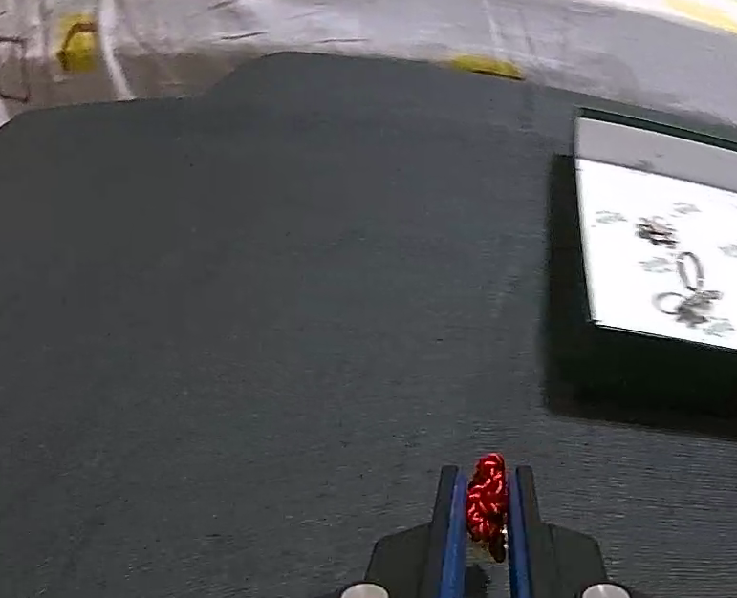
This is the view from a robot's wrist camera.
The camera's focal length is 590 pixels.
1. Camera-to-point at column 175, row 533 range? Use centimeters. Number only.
16.5
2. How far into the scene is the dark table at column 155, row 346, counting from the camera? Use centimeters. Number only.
22.8
